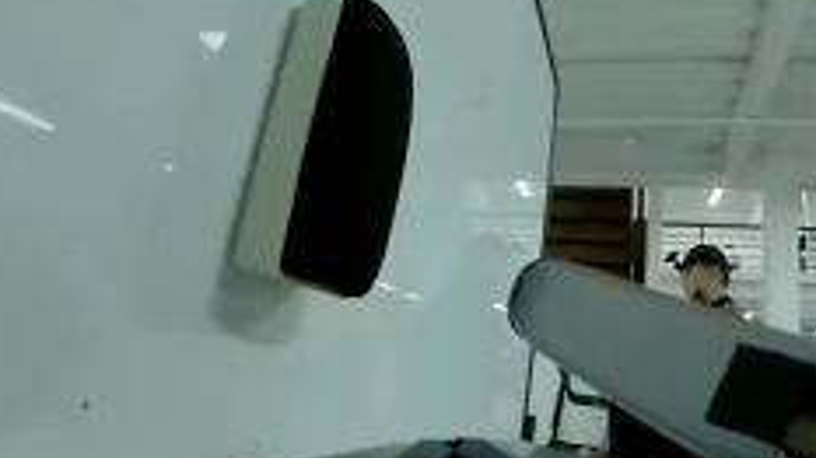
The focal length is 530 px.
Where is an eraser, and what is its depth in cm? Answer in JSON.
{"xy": [327, 145], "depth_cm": 17.8}
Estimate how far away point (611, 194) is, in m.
3.444
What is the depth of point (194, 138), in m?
0.153
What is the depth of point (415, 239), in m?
0.326
